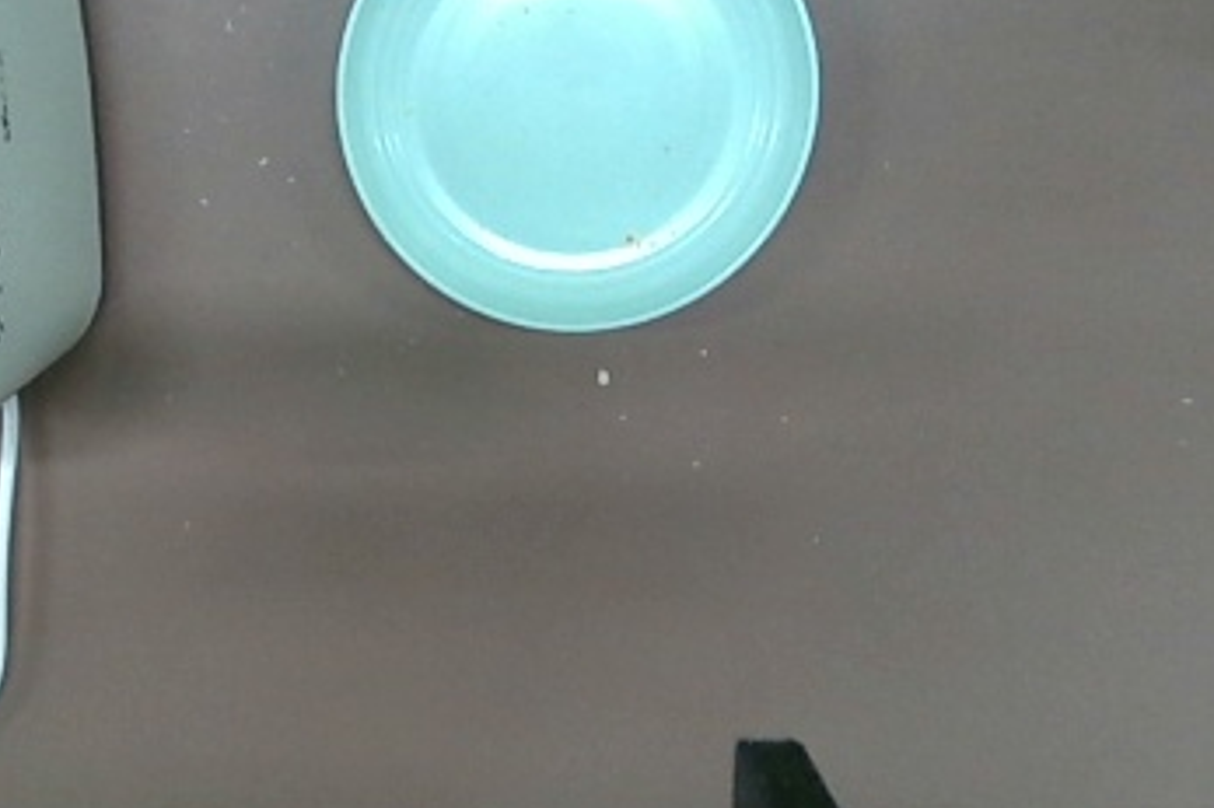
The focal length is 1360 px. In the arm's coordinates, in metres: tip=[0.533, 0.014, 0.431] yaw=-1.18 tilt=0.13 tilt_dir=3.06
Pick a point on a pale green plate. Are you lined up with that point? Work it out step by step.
Pale green plate: pixel (579, 89)
Spot straight below the gripper: (458, 199)
Gap right in the image ≈ 0.051 m
Gap up in the image ≈ 0.046 m
Image right, in the arm's axes = (cos(yaw), sin(yaw)) = (cos(-1.18), sin(-1.18)) = (0.381, -0.925)
Image up, in the arm's axes = (-sin(yaw), cos(yaw)) = (0.925, 0.381)
Move = gap right × image right + gap up × image up = 0.051 × (0.381, -0.925) + 0.046 × (0.925, 0.381) = (0.062, -0.030) m
Goal = tip + move = (0.533, 0.014) + (0.062, -0.030) = (0.595, -0.016) m
Length of the move = √(0.062² + (-0.030)²) = 0.069 m
Lined up (within 0.02 m)? 0.069 ≥ 0.02, so no
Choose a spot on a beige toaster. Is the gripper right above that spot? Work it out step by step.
Beige toaster: pixel (12, 68)
Spot straight below the gripper: (458, 199)
Gap right in the image ≈ -0.154 m
Gap up in the image ≈ 0.065 m
Image right, in the arm's axes = (cos(yaw), sin(yaw)) = (cos(-1.18), sin(-1.18)) = (0.381, -0.925)
Image up, in the arm's axes = (-sin(yaw), cos(yaw)) = (0.925, 0.381)
Move = gap right × image right + gap up × image up = -0.154 × (0.381, -0.925) + 0.065 × (0.925, 0.381) = (0.001, 0.167) m
Goal = tip + move = (0.533, 0.014) + (0.001, 0.167) = (0.534, 0.181) m
Length of the move = √(0.001² + 0.167²) = 0.167 m
Lined up (within 0.02 m)? 0.167 ≥ 0.02, so no
